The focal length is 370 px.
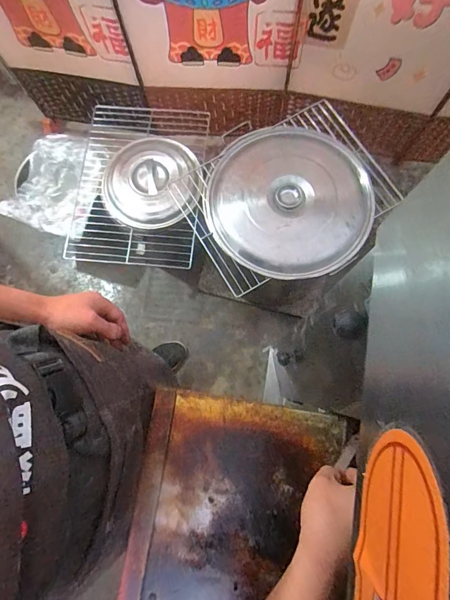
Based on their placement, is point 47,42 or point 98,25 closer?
point 98,25

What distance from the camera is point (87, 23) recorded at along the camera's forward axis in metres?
1.105

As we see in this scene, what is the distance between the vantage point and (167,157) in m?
1.124

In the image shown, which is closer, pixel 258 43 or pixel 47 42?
pixel 258 43

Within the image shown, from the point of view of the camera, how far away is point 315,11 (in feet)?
3.196

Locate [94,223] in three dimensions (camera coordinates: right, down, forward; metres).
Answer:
(-0.416, -0.243, 1.174)

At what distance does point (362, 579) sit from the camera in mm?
209

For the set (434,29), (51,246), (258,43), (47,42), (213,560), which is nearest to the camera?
(213,560)

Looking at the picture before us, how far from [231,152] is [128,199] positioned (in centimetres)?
35.4

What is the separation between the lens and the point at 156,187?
1124mm

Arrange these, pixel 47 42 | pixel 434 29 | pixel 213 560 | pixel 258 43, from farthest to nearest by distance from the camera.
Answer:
pixel 47 42 → pixel 258 43 → pixel 434 29 → pixel 213 560

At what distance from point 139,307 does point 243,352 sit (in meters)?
0.451

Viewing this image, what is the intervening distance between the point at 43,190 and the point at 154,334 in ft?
2.149

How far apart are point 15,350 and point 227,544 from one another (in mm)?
371

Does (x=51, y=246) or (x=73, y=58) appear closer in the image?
(x=73, y=58)

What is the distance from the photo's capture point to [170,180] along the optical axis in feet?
3.591

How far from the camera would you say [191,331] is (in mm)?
1451

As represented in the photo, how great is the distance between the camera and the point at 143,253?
1157 millimetres

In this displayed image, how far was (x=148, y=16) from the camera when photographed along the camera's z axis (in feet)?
3.396

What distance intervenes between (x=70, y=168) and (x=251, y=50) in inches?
28.52

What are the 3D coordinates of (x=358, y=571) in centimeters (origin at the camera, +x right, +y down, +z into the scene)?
(7.8, 15.9, 21.4)

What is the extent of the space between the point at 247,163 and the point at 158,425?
2.598 ft

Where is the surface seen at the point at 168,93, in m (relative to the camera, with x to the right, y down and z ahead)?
(-0.204, -0.742, 1.321)
